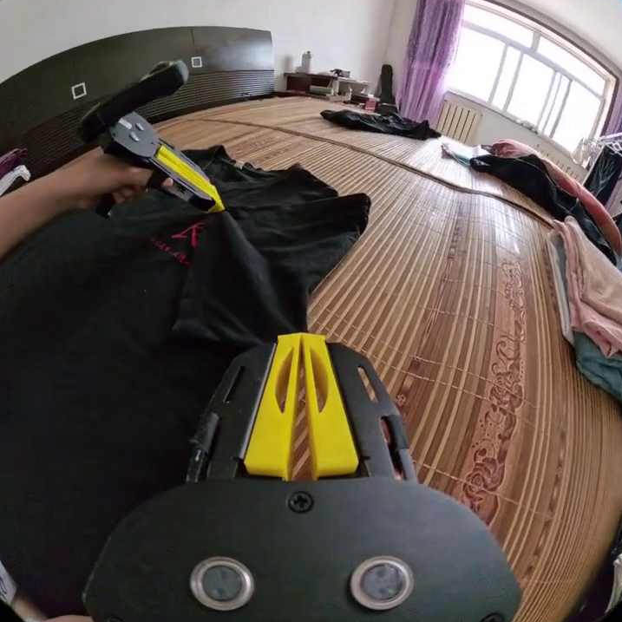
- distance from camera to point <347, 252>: 36 cm
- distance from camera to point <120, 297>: 28 cm
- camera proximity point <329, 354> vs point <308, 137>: Point <329, 354>
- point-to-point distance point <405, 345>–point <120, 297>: 39 cm
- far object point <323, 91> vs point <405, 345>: Point <323, 91>
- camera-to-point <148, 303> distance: 28 cm
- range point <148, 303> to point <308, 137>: 74 cm
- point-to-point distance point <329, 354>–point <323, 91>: 246 cm
